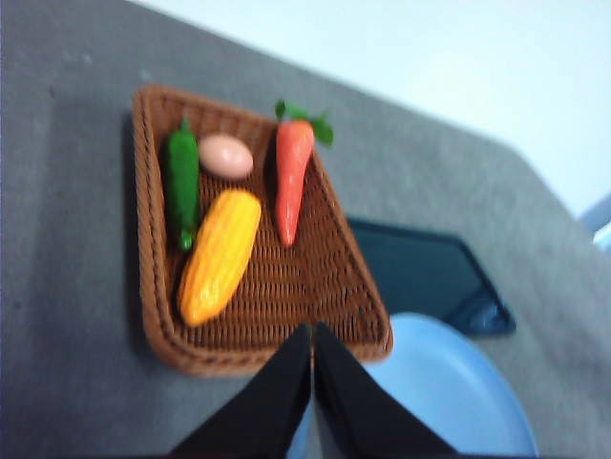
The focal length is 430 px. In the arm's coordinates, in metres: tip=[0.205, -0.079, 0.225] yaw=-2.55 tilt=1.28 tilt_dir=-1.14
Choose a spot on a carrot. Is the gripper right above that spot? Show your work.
Carrot: at (293, 176)
Spot straight below the gripper: below the image
Error right in the image ≈ 0.046 m
Error up in the image ≈ 0.305 m
Image right, in the arm's axes = (cos(yaw), sin(yaw)) = (cos(-2.55), sin(-2.55)) = (-0.830, -0.558)
Image up, in the arm's axes = (-sin(yaw), cos(yaw)) = (0.558, -0.830)
Move = error right × image right + error up × image up = 0.046 × (-0.830, -0.558) + 0.305 × (0.558, -0.830) = (0.132, -0.279) m
New position = tip + move = (0.205, -0.079) + (0.132, -0.279) = (0.337, -0.358) m
Distance to move = √(0.132² + (-0.279)²) = 0.309 m
Lined up (within 0.02 m)? 0.309 ≥ 0.02, so no
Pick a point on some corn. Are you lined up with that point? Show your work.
Corn: at (218, 254)
Spot straight below the gripper: below the image
Error right in the image ≈ -0.010 m
Error up in the image ≈ 0.167 m
Image right, in the arm's axes = (cos(yaw), sin(yaw)) = (cos(-2.55), sin(-2.55)) = (-0.830, -0.558)
Image up, in the arm's axes = (-sin(yaw), cos(yaw)) = (0.558, -0.830)
Move = error right × image right + error up × image up = -0.010 × (-0.830, -0.558) + 0.167 × (0.558, -0.830) = (0.101, -0.133) m
New position = tip + move = (0.205, -0.079) + (0.101, -0.133) = (0.306, -0.212) m
Distance to move = √(0.101² + (-0.133)²) = 0.167 m
Lined up (within 0.02 m)? 0.167 ≥ 0.02, so no
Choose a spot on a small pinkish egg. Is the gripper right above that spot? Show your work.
Small pinkish egg: at (226, 156)
Spot straight below the gripper: below the image
Error right in the image ≈ -0.024 m
Error up in the image ≈ 0.305 m
Image right, in the arm's axes = (cos(yaw), sin(yaw)) = (cos(-2.55), sin(-2.55)) = (-0.830, -0.558)
Image up, in the arm's axes = (-sin(yaw), cos(yaw)) = (0.558, -0.830)
Move = error right × image right + error up × image up = -0.024 × (-0.830, -0.558) + 0.305 × (0.558, -0.830) = (0.190, -0.240) m
New position = tip + move = (0.205, -0.079) + (0.190, -0.240) = (0.395, -0.319) m
Distance to move = √(0.190² + (-0.240)²) = 0.306 m
Lined up (within 0.02 m)? 0.306 ≥ 0.02, so no
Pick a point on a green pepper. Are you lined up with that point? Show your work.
Green pepper: at (182, 183)
Spot straight below the gripper: below the image
Error right in the image ≈ -0.052 m
Error up in the image ≈ 0.251 m
Image right, in the arm's axes = (cos(yaw), sin(yaw)) = (cos(-2.55), sin(-2.55)) = (-0.830, -0.558)
Image up, in the arm's axes = (-sin(yaw), cos(yaw)) = (0.558, -0.830)
Move = error right × image right + error up × image up = -0.052 × (-0.830, -0.558) + 0.251 × (0.558, -0.830) = (0.183, -0.179) m
New position = tip + move = (0.205, -0.079) + (0.183, -0.179) = (0.388, -0.258) m
Distance to move = √(0.183² + (-0.179)²) = 0.256 m
Lined up (within 0.02 m)? 0.256 ≥ 0.02, so no
